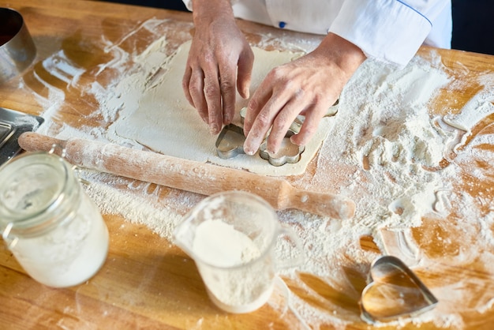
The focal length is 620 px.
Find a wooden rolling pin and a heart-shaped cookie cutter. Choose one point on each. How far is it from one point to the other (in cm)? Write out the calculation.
Wooden rolling pin: at (189, 174), depth ≈ 74.3 cm
Heart-shaped cookie cutter: at (394, 292), depth ≈ 65.4 cm
Gap across the image ≈ 25.5 cm
Depth gap = 74.3 − 65.4 = 8.9 cm
Total distance = √(gap across the image² + depth gap²) = √(25.5² + 8.9²) = 27.0 cm
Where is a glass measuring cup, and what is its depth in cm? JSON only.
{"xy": [236, 248], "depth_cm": 64.2}
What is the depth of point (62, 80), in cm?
95.7
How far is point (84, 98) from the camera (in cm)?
91.9
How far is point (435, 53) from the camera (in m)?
0.889
